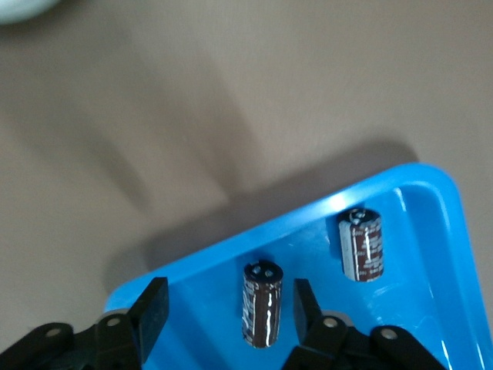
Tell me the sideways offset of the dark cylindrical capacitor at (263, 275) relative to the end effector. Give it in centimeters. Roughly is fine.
2 centimeters to the right
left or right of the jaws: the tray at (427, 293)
right
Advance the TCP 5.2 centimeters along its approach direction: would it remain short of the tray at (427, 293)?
yes
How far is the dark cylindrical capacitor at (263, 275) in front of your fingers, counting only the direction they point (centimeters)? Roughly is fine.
5 centimeters
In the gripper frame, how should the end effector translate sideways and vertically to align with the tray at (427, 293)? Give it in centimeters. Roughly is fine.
16 centimeters to the right, 4 centimeters down
